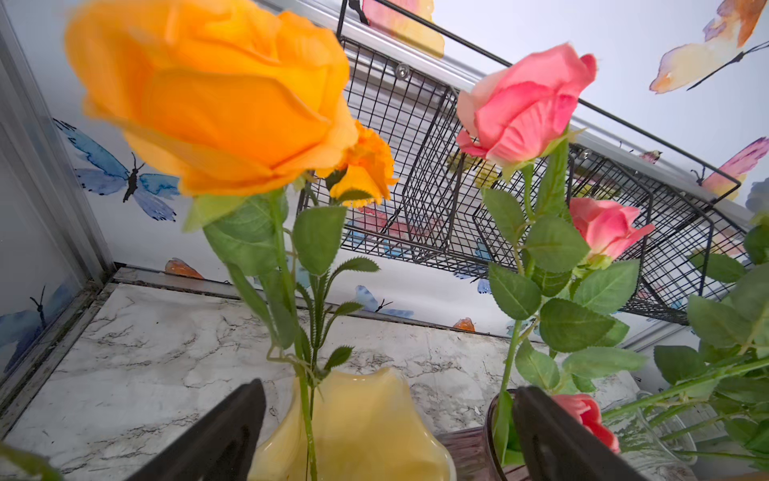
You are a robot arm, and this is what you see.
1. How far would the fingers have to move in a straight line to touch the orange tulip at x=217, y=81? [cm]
around 10 cm
